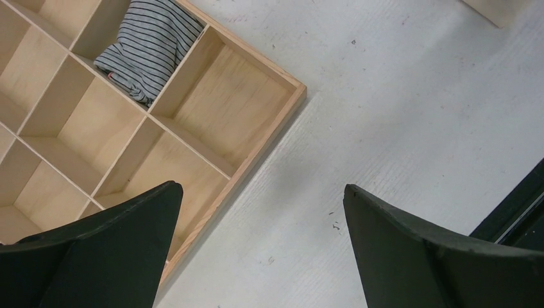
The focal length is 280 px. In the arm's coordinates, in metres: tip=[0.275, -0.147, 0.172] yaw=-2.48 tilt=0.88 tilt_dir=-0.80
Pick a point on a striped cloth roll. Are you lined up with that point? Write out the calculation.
Striped cloth roll: pixel (159, 30)
Going straight down, the gripper lands at: (286, 170)
Gap right in the picture ≈ -0.125 m
Gap up in the picture ≈ 0.140 m
Picture right, in the arm's axes = (cos(yaw), sin(yaw)) = (cos(-2.48), sin(-2.48)) = (-0.789, -0.614)
Picture up, in the arm's axes = (-sin(yaw), cos(yaw)) = (0.614, -0.789)
Move = gap right × picture right + gap up × picture up = -0.125 × (-0.789, -0.614) + 0.140 × (0.614, -0.789) = (0.185, -0.034) m
Target = tip + move = (0.275, -0.147) + (0.185, -0.034) = (0.460, -0.181) m
Distance to move = √(0.185² + (-0.034)²) = 0.188 m
Lined up (within 0.02 m)? 0.188 ≥ 0.02, so no
